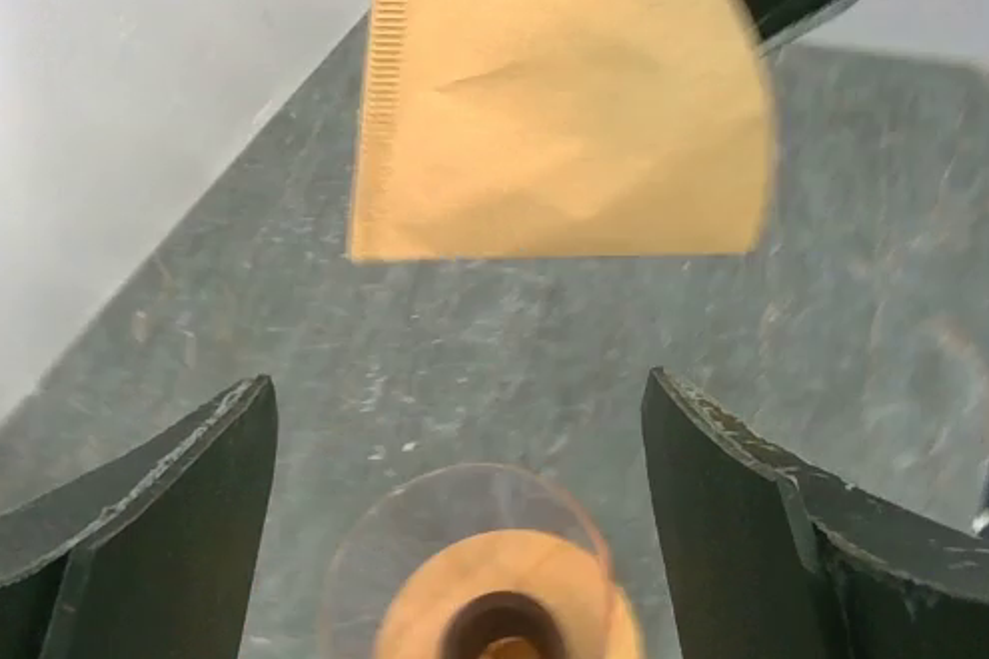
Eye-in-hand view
Operator: Is the gripper to the left of the dripper @ x=508, y=654 in the image? Return JSON.
Robot: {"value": true}
Operator: Give the along-axis distance from the fingertip plane to the dripper @ x=508, y=654. Give it in m. Return JSON.
Robot: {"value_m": 0.036}
